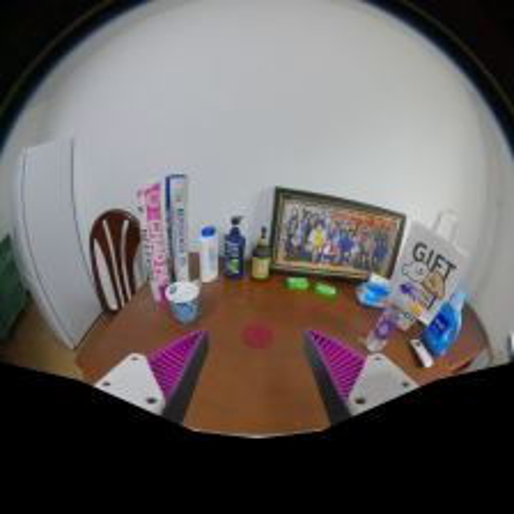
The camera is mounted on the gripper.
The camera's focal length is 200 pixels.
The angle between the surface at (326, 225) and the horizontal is 78 degrees.
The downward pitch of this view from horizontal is 28 degrees.
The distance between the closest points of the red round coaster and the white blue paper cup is 5.2 inches.
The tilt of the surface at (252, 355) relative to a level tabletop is 0 degrees.
